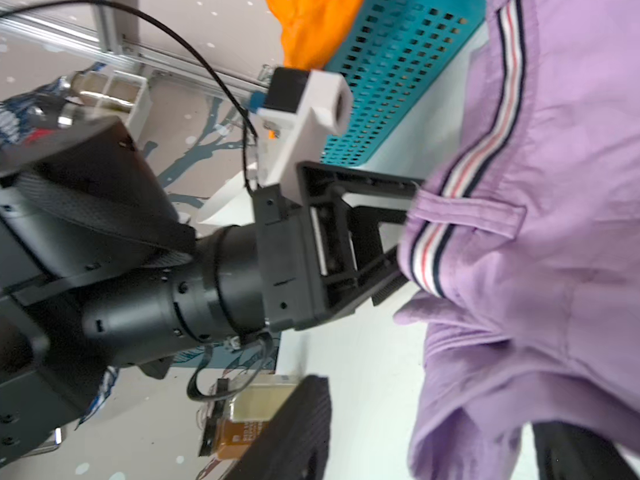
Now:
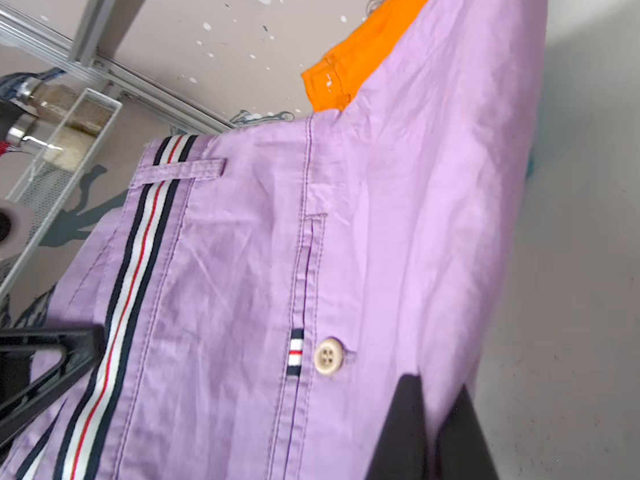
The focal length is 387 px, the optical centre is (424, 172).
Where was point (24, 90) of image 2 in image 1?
[64, 83]
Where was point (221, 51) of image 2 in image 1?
[221, 6]
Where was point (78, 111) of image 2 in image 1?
[111, 93]
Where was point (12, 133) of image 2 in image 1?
[61, 122]
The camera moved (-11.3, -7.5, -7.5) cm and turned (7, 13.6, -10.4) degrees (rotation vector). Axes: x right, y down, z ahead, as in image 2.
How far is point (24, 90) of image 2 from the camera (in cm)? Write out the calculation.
In image 1: (64, 83)
Lens distortion: small
Without the rotation = (64, 83) rotated by (-7, -13.6, 10.4) degrees = (-112, 23)
Disparity in x = -112 - 24 = -136 px
Pixels from centre = -112 - 424 = -536 px
Depth = (focal length * move right - pixels from centre * move ahead) / disparity = (387 * (-11.3) - (-536) * (-7.5)) / (-136) = (-4373.1 - 4020) / (-136) = -8393.1 / (-136) = 61.7 cm
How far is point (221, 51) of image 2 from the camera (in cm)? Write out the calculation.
In image 1: (221, 6)
Lens distortion: small, but non-square pixels can throw off triangulation
Depth: about 74.4 cm
